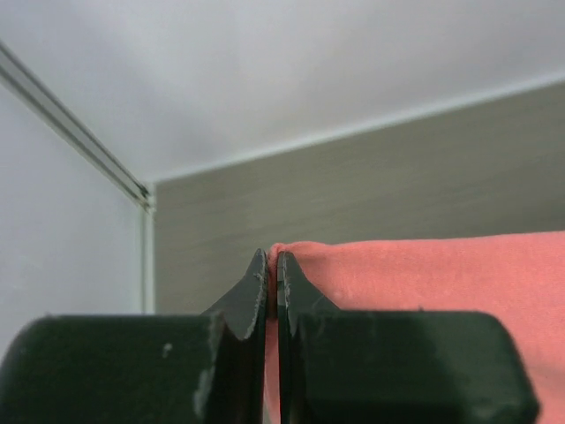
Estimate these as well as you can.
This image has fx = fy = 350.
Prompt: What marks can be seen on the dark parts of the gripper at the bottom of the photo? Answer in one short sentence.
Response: There are a few small pale specks or scuffs on them.

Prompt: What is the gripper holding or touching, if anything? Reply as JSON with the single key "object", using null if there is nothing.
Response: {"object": "salmon-pink cloth"}

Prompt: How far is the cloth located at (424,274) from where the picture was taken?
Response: 5.8 inches

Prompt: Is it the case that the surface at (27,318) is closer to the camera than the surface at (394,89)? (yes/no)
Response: yes

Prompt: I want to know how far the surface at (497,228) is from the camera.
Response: 22.3 inches

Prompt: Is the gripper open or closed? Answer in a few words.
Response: Closed, or nearly so

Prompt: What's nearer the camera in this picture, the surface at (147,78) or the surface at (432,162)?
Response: the surface at (147,78)

